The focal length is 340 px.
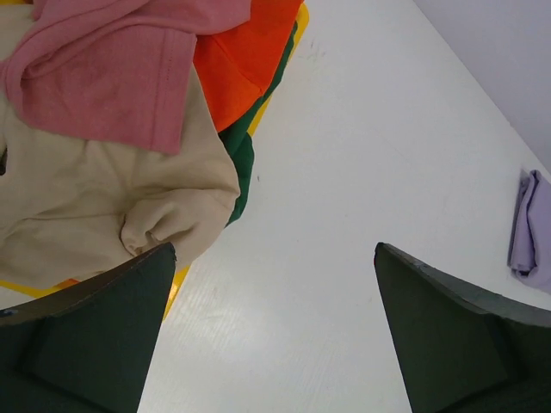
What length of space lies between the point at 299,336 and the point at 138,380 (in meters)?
0.31

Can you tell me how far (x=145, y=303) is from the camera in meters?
0.12

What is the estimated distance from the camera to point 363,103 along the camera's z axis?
1.541 feet

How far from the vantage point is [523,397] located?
0.205 ft

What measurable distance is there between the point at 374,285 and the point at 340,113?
0.24 meters

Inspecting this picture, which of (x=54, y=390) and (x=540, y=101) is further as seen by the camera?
(x=540, y=101)

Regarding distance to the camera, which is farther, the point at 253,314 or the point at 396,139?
the point at 396,139

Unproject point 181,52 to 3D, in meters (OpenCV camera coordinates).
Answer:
(-0.065, -0.113, 0.239)

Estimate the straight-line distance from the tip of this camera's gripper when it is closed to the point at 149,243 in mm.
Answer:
139

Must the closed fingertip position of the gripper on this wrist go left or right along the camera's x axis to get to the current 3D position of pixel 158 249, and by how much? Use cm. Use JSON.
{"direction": "left", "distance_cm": 4.3}

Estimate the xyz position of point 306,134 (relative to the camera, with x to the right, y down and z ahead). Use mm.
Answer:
(42, -98, 423)

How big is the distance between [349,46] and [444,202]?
0.28 meters

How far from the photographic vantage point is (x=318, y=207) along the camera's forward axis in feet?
1.39

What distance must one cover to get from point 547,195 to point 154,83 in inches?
29.17

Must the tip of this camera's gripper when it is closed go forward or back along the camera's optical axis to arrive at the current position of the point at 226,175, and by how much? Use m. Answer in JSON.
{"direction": "forward", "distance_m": 0.121}

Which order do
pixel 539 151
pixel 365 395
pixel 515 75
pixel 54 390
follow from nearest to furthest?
pixel 54 390
pixel 365 395
pixel 515 75
pixel 539 151

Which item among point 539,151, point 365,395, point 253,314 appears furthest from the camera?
point 539,151

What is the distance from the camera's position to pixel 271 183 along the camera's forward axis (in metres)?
0.40

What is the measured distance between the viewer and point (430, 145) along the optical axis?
52.7 cm

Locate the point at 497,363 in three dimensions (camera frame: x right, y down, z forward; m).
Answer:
(0.045, 0.030, 0.066)

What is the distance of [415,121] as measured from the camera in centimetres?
51.4

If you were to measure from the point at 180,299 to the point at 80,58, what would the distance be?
227 mm

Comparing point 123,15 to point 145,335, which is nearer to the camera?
point 145,335

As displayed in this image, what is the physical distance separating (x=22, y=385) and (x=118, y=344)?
0.114 feet

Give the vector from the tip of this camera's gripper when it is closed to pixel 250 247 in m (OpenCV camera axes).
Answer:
(-0.023, 0.022, 0.230)

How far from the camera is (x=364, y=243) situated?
0.46 meters

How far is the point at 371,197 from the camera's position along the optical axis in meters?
0.47
